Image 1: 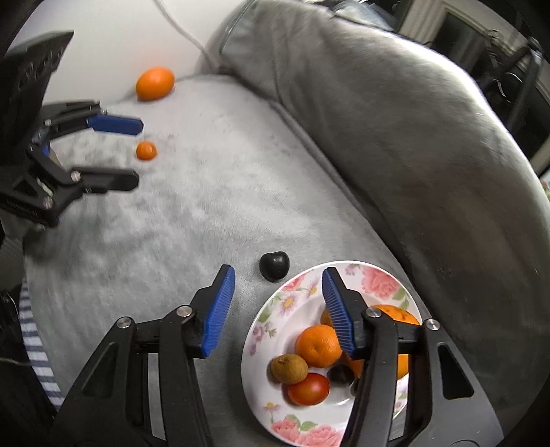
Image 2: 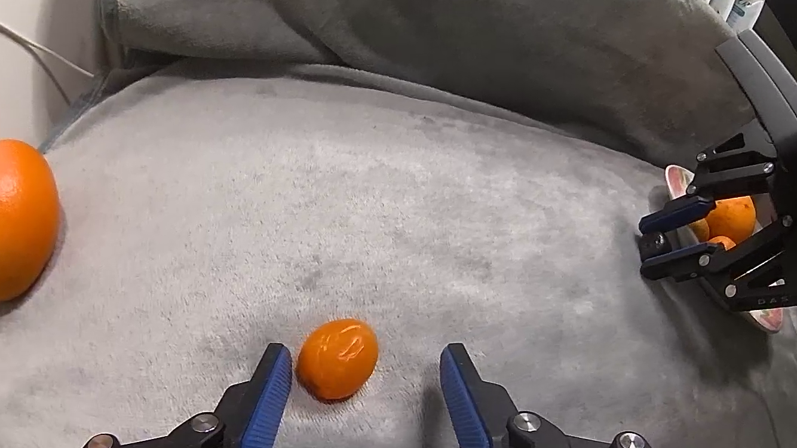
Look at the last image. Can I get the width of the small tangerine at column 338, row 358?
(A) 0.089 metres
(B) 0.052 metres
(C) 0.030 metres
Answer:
(C)
